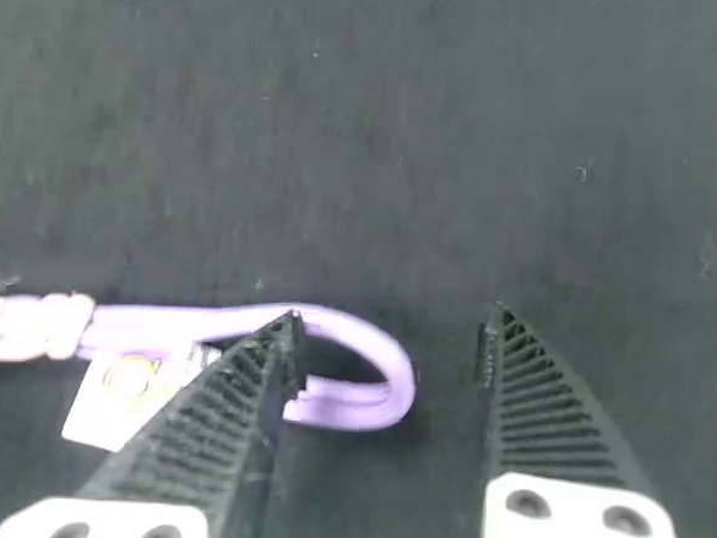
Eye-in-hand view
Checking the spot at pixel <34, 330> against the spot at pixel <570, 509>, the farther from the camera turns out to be the spot at pixel <34, 330>.
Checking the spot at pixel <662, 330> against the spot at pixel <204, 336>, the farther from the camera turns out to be the spot at pixel <662, 330>.
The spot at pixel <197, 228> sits 15.7 centimeters from the camera.
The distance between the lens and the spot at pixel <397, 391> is 14.6 centimeters.
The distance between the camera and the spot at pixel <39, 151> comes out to 15.4 centimeters.
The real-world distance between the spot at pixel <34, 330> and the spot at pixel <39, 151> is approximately 5.0 centimeters.
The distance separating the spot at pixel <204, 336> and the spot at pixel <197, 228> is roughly 3.1 centimeters.
